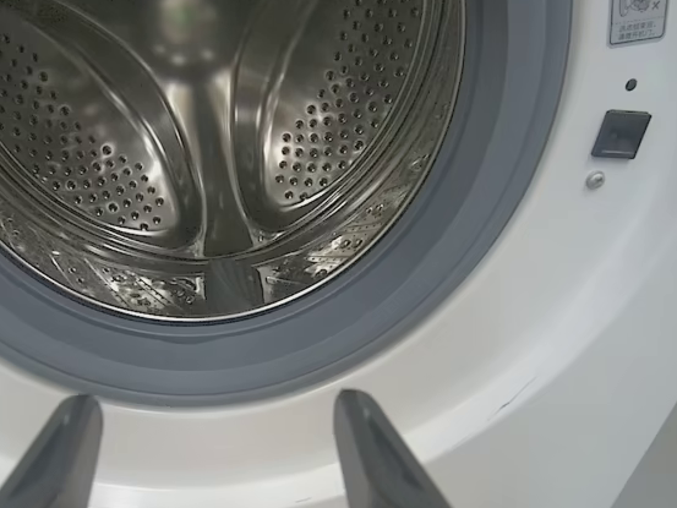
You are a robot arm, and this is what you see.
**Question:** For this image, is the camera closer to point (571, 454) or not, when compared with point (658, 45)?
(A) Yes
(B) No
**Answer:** (B)

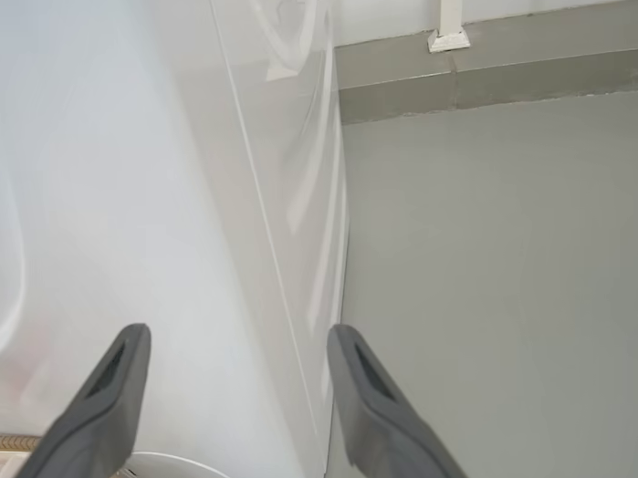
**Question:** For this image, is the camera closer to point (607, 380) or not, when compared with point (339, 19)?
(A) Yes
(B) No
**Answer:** (A)

